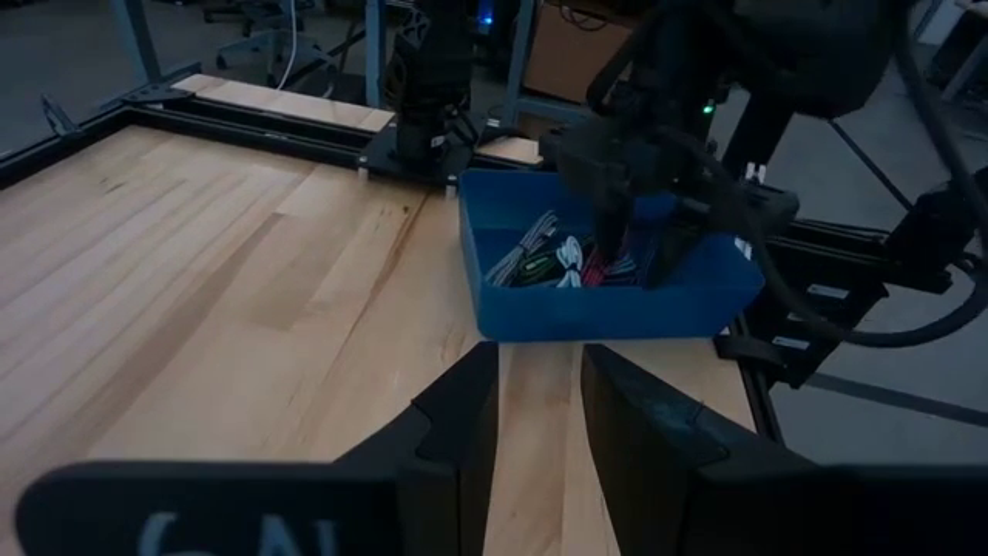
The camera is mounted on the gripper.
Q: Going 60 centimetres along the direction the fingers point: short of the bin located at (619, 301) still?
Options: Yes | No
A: No
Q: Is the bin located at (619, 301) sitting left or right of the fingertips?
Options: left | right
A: right
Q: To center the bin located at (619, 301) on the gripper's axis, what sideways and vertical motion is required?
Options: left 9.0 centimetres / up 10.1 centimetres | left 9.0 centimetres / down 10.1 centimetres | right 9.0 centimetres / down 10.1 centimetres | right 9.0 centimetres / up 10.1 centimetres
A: right 9.0 centimetres / down 10.1 centimetres
